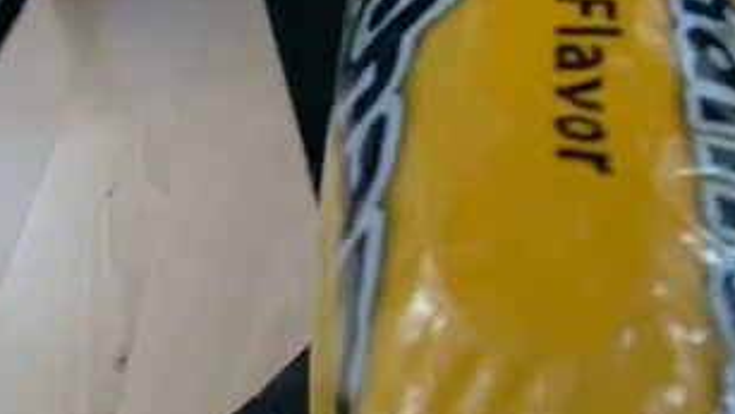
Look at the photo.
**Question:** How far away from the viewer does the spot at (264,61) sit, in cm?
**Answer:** 30.0 centimetres

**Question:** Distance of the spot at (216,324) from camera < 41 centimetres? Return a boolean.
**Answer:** true

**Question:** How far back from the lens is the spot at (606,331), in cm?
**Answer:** 5.2 centimetres

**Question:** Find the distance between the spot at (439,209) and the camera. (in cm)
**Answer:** 6.0 centimetres

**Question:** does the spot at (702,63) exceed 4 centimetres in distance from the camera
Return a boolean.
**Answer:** true

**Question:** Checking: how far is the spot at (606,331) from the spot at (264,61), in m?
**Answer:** 0.262 metres

